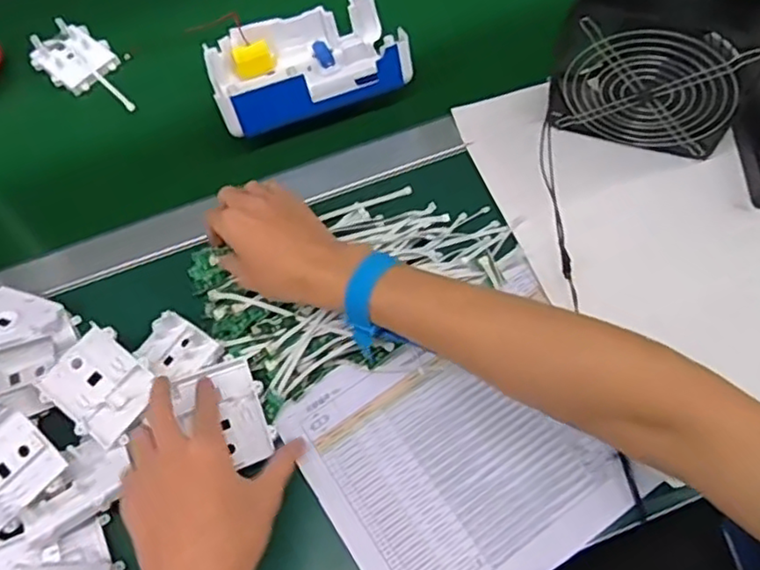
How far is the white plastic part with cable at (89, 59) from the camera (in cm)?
69.9
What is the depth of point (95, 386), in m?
0.496
